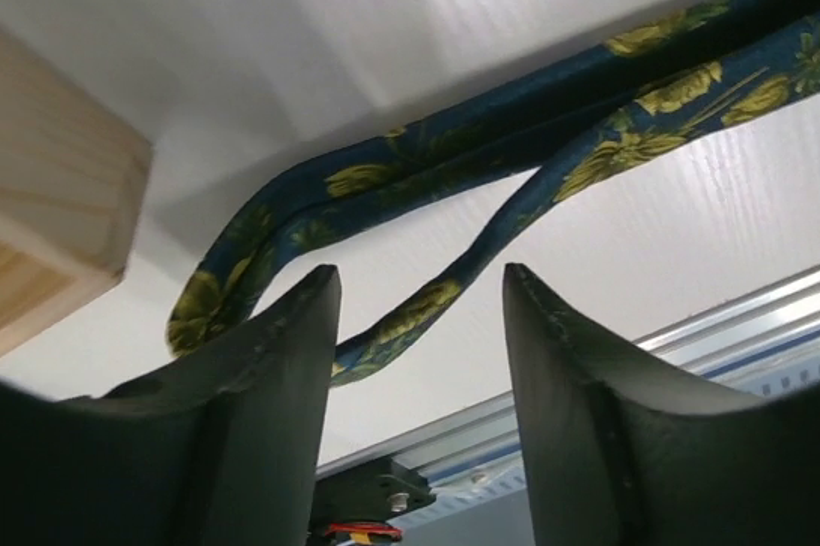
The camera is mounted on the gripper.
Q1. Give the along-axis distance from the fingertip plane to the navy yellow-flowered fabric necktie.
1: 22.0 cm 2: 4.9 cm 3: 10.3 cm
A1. 2

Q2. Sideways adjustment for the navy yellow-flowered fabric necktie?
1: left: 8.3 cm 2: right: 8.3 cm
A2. 2

